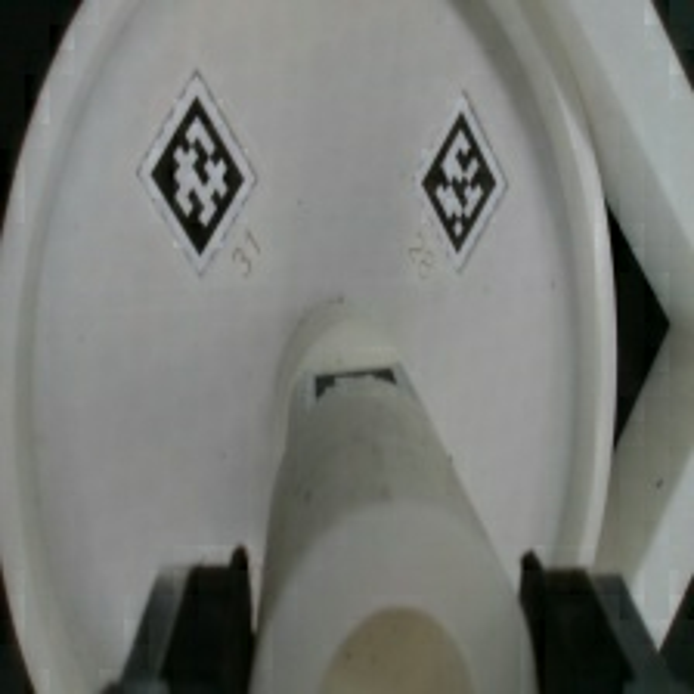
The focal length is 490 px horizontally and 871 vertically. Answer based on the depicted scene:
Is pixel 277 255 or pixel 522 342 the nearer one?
pixel 277 255

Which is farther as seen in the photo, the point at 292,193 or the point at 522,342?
the point at 522,342

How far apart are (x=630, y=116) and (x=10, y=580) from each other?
0.213 meters

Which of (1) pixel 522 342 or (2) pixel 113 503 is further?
(1) pixel 522 342

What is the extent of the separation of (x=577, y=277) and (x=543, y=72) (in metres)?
0.045

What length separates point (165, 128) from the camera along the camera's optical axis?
0.153m

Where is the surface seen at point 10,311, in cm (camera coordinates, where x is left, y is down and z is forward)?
(9.8, -0.5, 14.1)

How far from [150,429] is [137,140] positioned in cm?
5.2

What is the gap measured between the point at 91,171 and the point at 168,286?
2.9 centimetres

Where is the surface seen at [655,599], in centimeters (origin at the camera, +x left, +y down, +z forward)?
(-11.1, 5.3, 18.0)

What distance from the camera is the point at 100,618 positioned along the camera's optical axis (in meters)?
0.162

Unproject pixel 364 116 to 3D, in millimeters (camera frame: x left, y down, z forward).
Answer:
(-4, -43, 166)

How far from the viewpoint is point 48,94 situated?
0.450 ft

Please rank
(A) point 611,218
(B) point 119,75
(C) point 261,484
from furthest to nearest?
(A) point 611,218
(C) point 261,484
(B) point 119,75

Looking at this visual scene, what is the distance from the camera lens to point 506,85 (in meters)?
0.175

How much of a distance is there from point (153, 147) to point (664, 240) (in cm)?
18.1

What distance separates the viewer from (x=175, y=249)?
0.157m

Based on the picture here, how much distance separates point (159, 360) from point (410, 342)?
0.086 metres

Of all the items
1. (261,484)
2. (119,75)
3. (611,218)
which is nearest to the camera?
(119,75)

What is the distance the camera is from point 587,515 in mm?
187

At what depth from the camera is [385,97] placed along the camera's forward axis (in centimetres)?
16.7

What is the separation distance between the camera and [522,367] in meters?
0.187

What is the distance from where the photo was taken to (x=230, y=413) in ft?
0.543
